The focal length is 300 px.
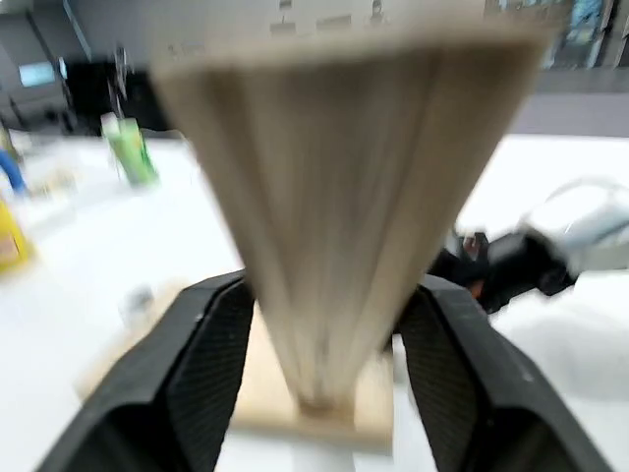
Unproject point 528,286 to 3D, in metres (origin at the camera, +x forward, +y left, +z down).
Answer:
(0.202, -0.140, 0.020)

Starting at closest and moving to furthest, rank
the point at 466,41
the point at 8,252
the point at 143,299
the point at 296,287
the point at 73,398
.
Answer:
the point at 466,41
the point at 296,287
the point at 73,398
the point at 143,299
the point at 8,252

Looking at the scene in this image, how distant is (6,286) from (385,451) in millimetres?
475

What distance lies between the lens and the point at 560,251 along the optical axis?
7.36 inches

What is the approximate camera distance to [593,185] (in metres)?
0.197

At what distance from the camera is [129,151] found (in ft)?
1.867

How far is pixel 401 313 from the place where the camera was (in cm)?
8.0

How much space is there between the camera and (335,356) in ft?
0.306

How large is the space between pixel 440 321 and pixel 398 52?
4.9cm

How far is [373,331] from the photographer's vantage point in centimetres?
8.2

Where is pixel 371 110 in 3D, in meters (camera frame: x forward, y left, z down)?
(0.039, -0.007, -0.019)

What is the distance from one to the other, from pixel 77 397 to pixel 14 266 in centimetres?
28.3

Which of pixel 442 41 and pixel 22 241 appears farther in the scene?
pixel 22 241

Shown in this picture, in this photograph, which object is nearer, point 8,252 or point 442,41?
point 442,41

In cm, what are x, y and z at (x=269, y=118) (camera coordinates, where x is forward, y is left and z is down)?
(4.0, 0.7, -1.9)

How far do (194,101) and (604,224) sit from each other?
23.6 cm

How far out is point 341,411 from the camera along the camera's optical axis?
0.177 metres

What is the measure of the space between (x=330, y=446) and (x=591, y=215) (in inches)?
8.44

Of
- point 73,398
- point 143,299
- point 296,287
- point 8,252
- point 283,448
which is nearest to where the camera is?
point 296,287

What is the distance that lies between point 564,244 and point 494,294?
0.165 ft

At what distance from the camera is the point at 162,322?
0.204 ft

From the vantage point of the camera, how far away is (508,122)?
0.043 m

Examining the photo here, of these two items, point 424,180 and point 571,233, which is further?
point 571,233
